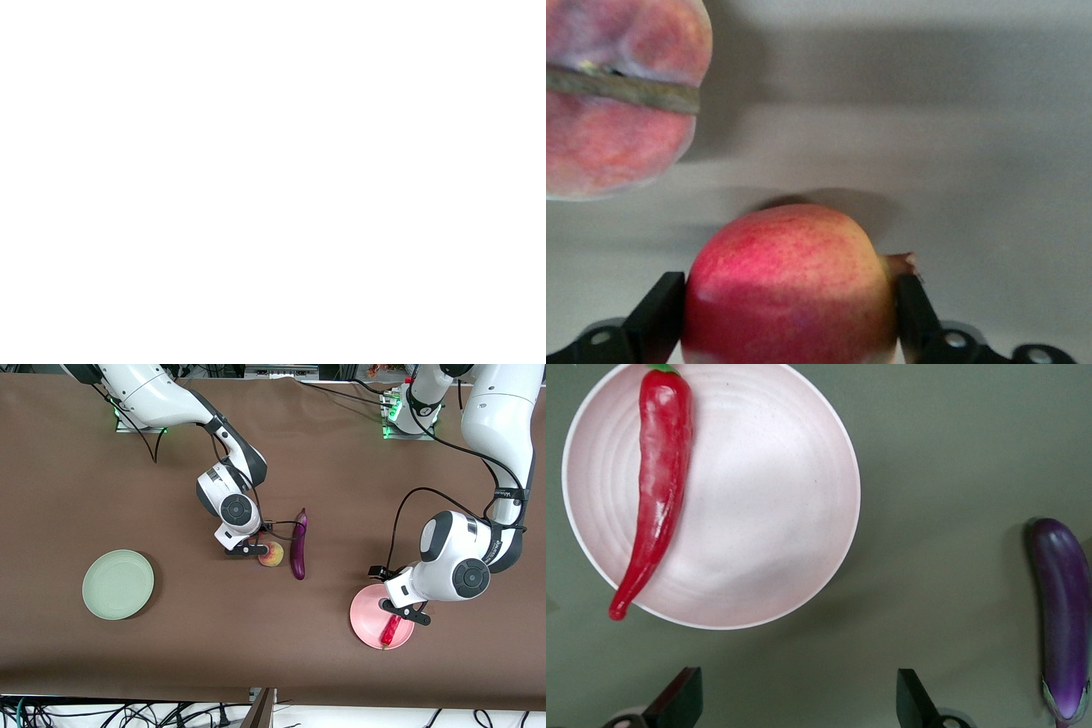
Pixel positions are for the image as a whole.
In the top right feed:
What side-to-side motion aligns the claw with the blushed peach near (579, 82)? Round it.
2 in left

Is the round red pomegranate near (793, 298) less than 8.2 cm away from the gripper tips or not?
yes

